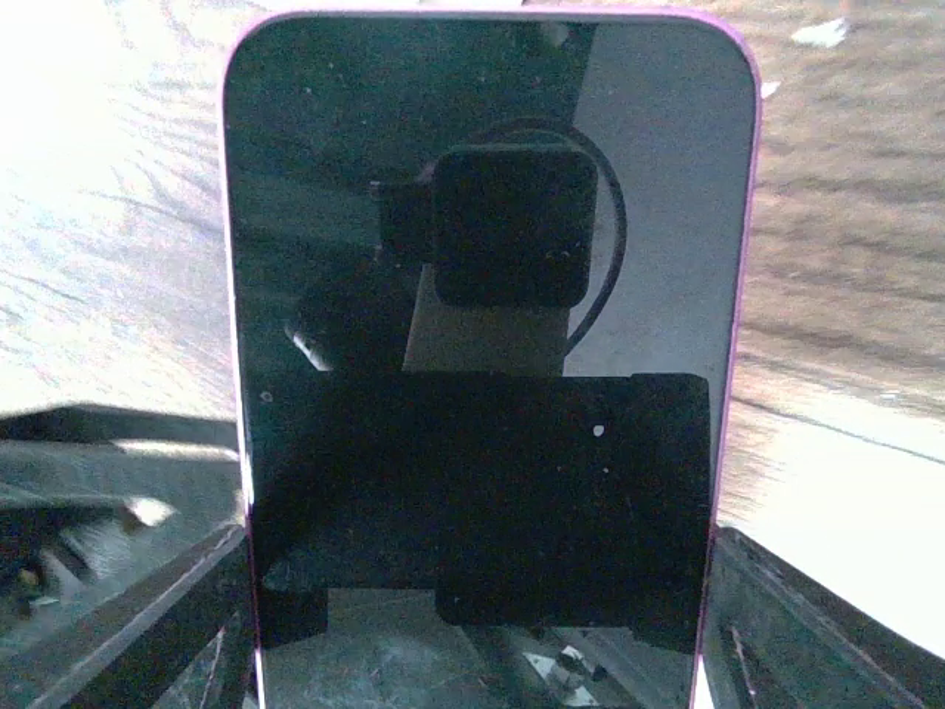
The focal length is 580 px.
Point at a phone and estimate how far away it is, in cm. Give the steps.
Pixel: (488, 207)
Opposite edges: (236, 357), (731, 357)
Apparent size = 731 - 236 = 495 px
Real size ~ 7.0 cm
Distance = focal length * real size / apparent size = 580 * 7.0 / 495 = 8.2 cm
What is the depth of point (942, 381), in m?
0.133
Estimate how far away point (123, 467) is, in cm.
12.7
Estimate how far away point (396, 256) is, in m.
0.079
